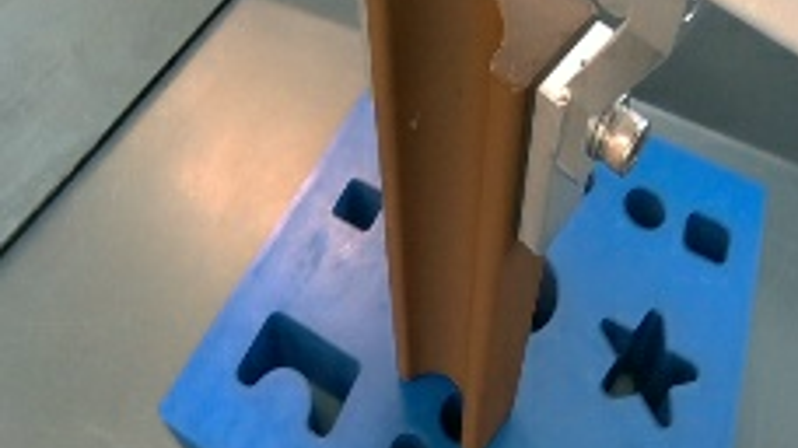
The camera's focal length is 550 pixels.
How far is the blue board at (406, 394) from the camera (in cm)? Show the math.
Physical size: about 23.7 cm
Edges: (189, 364), (734, 440)
Size in pixels = sqrt((734 - 189)^2 + (440 - 364)^2) = 550 px
Depth = focal length * physical size / size in pixels = 550 * 23.7 / 550 = 23.7 cm
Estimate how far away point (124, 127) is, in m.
0.379
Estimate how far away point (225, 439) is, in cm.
22.7
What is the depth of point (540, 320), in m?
0.296
